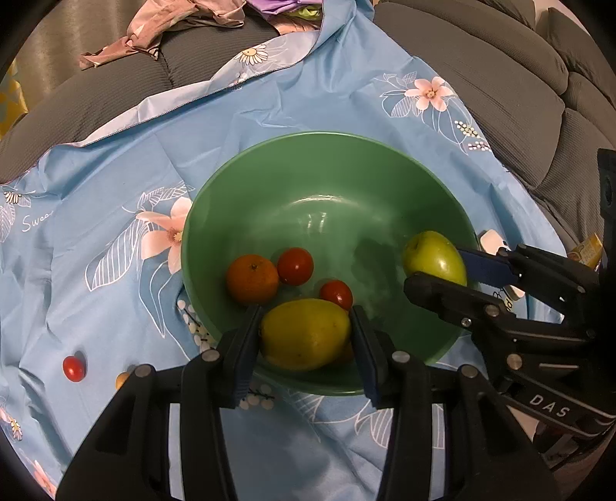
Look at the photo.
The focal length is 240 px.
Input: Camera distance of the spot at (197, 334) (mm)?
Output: Somewhere near 143 mm.
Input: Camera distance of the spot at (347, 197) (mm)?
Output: Somewhere near 235 mm.
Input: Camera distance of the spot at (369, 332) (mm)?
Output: Somewhere near 91 mm.
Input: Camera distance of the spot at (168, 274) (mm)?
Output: Somewhere near 164 mm.
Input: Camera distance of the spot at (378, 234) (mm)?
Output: Somewhere near 229 mm.
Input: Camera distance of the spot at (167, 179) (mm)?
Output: Somewhere near 249 mm.
